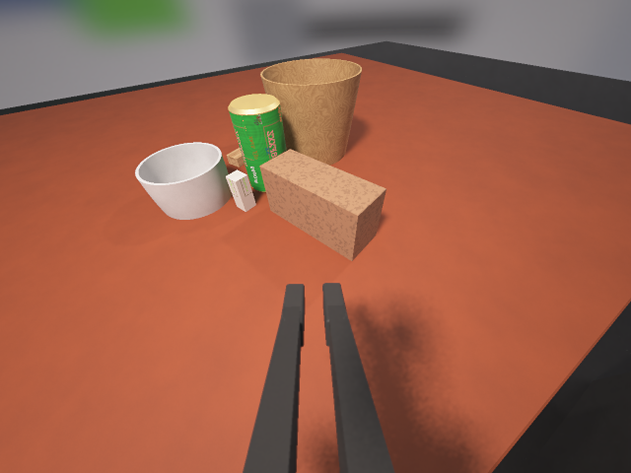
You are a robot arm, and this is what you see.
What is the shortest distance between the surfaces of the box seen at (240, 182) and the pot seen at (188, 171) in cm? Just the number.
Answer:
2
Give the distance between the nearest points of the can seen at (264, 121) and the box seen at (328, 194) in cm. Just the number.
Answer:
2
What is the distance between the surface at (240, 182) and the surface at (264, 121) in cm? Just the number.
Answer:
8
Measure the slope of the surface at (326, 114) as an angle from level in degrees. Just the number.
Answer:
83
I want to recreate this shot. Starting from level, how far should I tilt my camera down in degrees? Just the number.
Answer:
48
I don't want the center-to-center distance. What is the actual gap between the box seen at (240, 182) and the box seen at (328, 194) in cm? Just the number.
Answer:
3
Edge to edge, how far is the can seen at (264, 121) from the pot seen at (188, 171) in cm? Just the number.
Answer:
3
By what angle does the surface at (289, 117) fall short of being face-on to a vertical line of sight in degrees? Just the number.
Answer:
82
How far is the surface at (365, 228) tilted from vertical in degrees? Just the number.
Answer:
0
